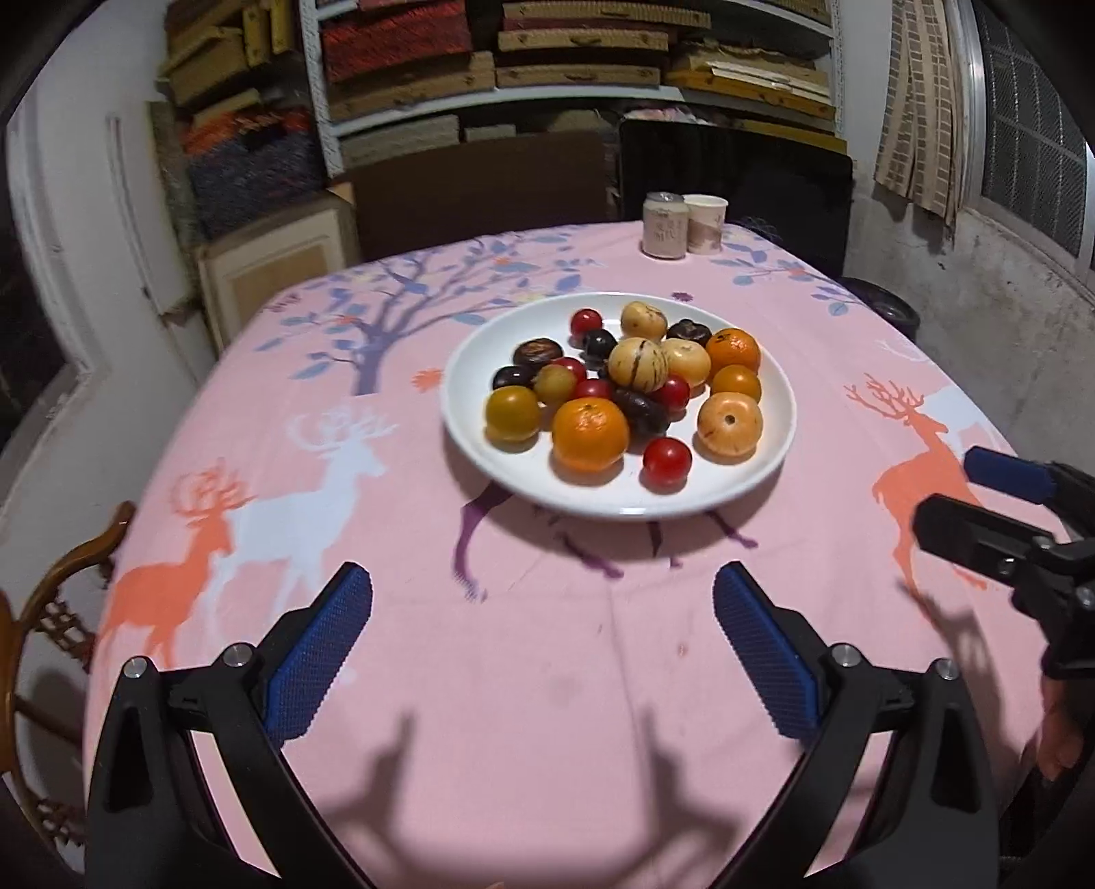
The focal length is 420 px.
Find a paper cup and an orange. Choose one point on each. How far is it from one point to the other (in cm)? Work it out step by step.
Paper cup: at (705, 208), depth ≈ 49.3 cm
Orange: at (590, 433), depth ≈ 24.0 cm
Gap in the image plane ≈ 39.3 cm
Depth gap = 49.3 − 24.0 = 25.3 cm
Distance = √(gap in the image plane² + depth gap²) = √(39.3² + 25.3²) = 46.7 cm
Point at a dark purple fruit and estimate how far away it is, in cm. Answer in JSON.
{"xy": [511, 375], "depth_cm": 29.3}
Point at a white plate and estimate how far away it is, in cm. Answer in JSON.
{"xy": [496, 334], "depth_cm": 35.0}
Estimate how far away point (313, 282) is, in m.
0.605
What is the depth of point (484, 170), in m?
1.117
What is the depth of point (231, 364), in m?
0.423
